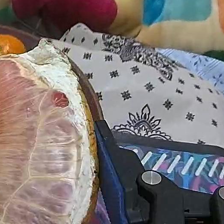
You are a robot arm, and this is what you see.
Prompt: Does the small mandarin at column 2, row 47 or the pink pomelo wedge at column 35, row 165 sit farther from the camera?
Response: The small mandarin is the more distant one.

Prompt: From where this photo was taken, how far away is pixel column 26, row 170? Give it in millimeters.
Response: It's 97 mm away.

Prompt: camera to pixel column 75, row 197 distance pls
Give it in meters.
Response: Pixel column 75, row 197 sits about 0.093 m away.

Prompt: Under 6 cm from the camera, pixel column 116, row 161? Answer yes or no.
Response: no

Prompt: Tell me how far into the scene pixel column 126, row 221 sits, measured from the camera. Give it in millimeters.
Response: The camera is 75 mm from pixel column 126, row 221.

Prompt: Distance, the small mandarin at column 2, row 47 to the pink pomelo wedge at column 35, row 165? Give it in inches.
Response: The distance is about 3.7 in.

